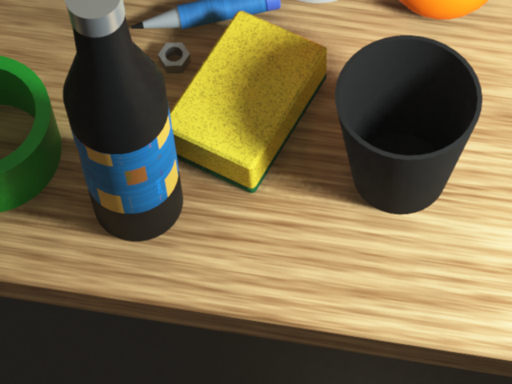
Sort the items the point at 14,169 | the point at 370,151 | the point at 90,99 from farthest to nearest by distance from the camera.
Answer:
1. the point at 14,169
2. the point at 370,151
3. the point at 90,99

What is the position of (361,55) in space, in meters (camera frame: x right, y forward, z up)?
(0.065, 0.893, 0.085)

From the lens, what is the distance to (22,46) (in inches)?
40.16

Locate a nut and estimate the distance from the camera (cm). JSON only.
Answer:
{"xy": [171, 51], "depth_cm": 100.8}

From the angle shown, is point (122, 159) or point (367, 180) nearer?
point (122, 159)

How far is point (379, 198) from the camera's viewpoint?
3.043ft

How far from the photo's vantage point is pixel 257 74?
0.960 m

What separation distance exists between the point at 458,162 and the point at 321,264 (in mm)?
120

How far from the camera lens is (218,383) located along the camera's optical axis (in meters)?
1.866

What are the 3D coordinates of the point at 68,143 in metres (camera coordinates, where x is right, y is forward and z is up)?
(-0.128, 0.981, 0.033)

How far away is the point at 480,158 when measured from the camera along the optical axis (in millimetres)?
965

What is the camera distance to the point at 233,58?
96.7 cm

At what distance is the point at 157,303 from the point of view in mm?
923

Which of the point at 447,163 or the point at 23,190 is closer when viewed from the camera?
the point at 447,163

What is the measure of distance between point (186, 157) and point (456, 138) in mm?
180

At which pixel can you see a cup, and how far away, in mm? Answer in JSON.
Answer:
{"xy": [406, 118], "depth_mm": 959}

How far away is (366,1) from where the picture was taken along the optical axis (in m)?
1.029

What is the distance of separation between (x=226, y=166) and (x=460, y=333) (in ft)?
0.610

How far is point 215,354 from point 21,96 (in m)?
0.957
